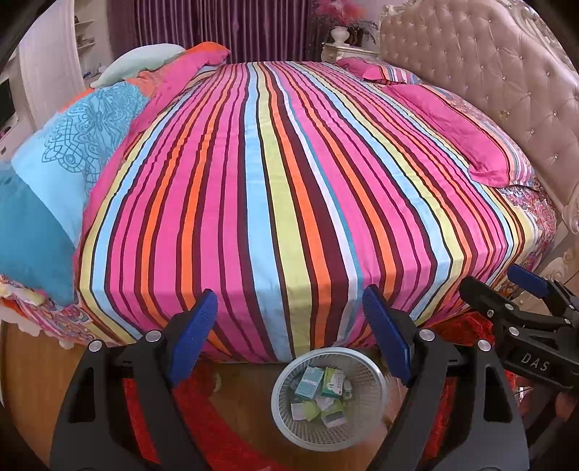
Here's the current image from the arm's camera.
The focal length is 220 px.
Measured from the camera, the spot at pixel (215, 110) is 55 cm away.
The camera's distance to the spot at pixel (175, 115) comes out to 55 cm.
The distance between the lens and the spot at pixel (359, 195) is 34 cm.
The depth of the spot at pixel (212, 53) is 86 cm.
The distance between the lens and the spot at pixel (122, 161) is 41 cm.
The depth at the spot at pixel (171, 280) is 25 cm.
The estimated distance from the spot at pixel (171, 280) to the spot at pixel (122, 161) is 38 cm.
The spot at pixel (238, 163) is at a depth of 38 cm.
